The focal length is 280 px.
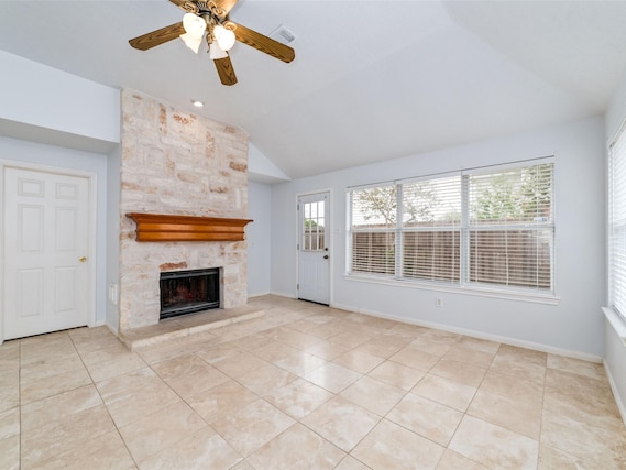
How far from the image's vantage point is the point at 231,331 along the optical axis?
3723 millimetres

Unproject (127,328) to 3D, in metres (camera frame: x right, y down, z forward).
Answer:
(-2.21, 1.12, 3.47)

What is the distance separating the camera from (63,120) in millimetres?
3155

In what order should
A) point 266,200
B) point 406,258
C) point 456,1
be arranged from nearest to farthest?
point 456,1
point 406,258
point 266,200

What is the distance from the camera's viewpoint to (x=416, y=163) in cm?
402

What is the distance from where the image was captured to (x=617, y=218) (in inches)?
89.7

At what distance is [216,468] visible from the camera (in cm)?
155

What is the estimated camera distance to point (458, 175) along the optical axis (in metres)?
3.62

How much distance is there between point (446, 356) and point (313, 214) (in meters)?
3.33

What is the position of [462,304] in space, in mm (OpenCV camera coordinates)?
(1920, 885, 3562)

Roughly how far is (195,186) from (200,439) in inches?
123

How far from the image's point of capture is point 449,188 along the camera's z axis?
3.73m

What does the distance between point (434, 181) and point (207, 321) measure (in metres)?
3.60

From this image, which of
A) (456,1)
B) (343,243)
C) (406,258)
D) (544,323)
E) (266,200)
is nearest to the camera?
(456,1)

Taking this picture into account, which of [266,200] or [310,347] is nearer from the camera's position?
[310,347]

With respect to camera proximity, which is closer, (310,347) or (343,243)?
(310,347)

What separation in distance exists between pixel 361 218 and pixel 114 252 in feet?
11.5

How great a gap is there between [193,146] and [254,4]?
225 cm

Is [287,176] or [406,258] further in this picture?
[287,176]

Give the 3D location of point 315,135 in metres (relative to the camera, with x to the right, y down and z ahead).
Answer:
(0.04, -1.48, 4.22)

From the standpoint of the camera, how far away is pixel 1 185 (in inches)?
131

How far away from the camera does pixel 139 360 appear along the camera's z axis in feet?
9.52

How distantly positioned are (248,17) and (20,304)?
4.10 meters
